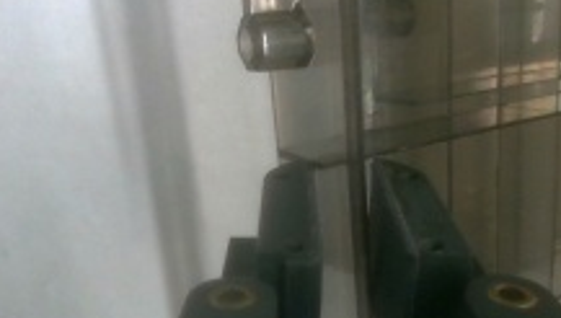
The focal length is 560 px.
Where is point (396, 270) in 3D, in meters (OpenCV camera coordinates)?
(0.017, 0.016, 0.080)

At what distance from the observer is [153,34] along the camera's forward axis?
0.451 feet

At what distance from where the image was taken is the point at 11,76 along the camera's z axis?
12.3 cm

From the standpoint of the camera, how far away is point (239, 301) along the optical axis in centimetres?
6.9

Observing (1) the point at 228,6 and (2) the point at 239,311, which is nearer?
(2) the point at 239,311

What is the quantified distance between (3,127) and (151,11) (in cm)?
4.3

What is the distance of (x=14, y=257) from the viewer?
0.13 m

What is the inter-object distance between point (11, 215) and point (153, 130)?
3.8cm

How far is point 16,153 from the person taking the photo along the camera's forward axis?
0.416ft

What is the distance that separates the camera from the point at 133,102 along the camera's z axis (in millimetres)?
138

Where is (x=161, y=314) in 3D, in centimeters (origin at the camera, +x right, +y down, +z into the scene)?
(-3.2, 4.2, 15.2)

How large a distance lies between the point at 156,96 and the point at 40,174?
0.03 meters

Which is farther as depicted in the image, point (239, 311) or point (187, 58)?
point (187, 58)

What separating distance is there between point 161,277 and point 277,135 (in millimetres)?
50

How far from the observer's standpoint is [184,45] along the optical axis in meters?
0.14

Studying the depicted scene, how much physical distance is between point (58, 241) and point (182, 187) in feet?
0.11

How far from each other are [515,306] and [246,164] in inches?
3.88

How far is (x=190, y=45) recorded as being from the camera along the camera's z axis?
0.14 meters

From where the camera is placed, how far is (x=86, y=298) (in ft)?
0.46

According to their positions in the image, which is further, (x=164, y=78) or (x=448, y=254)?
(x=164, y=78)

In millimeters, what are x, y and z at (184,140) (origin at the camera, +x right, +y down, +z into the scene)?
(-25, -5, 146)
